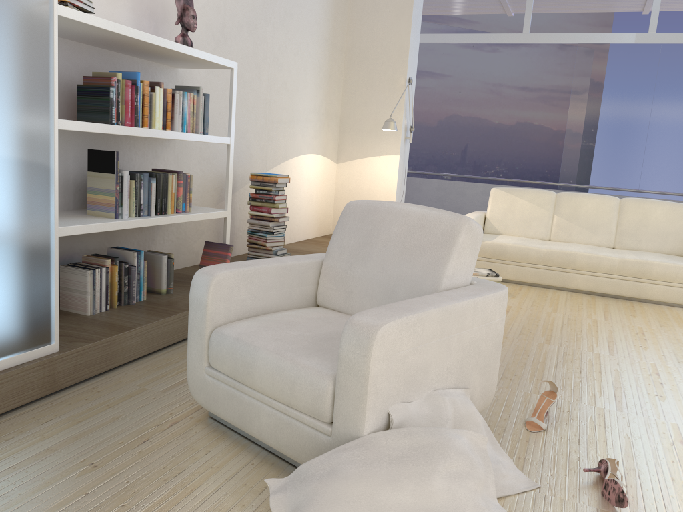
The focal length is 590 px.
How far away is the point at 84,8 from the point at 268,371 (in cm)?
189

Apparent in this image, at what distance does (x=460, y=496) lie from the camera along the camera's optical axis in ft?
5.35

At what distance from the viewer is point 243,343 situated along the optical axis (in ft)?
6.79

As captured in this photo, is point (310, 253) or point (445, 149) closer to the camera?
point (310, 253)

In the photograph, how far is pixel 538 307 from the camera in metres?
4.56

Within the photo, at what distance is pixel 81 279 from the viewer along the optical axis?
290 centimetres

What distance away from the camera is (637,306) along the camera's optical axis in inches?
192

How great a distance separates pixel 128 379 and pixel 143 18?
218 centimetres

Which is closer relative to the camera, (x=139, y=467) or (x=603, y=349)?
(x=139, y=467)

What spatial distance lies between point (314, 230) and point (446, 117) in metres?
8.01

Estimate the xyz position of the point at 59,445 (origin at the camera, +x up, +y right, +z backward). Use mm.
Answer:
(-638, -950, -1989)

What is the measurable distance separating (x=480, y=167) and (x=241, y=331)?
12334 millimetres

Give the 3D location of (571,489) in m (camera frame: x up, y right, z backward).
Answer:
(-0.78, 0.76, -1.96)

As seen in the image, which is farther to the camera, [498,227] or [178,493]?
[498,227]

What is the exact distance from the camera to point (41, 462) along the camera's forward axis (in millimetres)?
1880

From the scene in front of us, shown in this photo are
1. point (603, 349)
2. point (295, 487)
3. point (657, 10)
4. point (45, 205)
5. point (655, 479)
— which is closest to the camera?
point (295, 487)

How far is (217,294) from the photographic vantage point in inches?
87.1

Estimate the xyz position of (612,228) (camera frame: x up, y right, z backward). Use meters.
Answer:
(0.26, 2.56, -5.58)

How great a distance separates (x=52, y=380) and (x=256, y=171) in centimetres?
292

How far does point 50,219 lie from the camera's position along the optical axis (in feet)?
7.47

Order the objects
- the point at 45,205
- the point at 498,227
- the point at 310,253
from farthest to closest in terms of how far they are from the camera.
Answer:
the point at 498,227 > the point at 310,253 > the point at 45,205

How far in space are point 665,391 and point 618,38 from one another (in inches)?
241

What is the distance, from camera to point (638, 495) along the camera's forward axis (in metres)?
1.96
